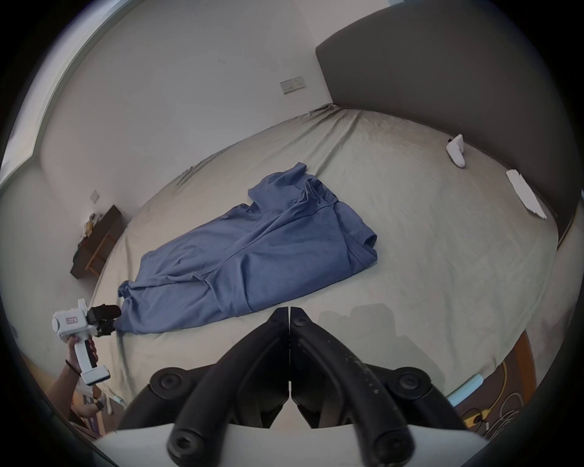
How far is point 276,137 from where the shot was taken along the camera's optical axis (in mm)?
822

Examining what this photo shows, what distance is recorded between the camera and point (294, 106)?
3.500ft

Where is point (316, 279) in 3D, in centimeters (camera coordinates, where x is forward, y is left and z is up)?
(21.5, -3.2, -5.8)

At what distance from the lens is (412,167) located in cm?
31.2

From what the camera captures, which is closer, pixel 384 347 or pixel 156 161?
pixel 384 347

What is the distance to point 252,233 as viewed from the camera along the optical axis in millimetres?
308

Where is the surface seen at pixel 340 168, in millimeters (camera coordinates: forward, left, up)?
(398, -120, 161)

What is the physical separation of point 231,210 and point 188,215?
0.280 m

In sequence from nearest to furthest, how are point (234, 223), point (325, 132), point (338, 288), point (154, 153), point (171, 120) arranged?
point (338, 288) → point (234, 223) → point (325, 132) → point (171, 120) → point (154, 153)

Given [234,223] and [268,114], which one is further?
[268,114]

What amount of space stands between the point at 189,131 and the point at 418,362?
156.7 centimetres

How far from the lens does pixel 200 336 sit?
22.2cm

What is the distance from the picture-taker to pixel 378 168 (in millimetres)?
348

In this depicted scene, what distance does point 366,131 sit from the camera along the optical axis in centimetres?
52.4

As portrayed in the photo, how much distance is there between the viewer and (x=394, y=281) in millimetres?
188

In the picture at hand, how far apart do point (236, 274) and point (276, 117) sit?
4.146 feet

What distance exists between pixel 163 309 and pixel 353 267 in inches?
14.60

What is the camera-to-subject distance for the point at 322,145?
20.92 inches

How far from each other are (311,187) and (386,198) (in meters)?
0.141

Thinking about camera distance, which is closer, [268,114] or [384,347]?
[384,347]

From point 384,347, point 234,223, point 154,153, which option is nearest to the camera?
point 384,347

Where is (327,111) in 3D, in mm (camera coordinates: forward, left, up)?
(940, -235, 810)

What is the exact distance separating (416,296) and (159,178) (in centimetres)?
172.7
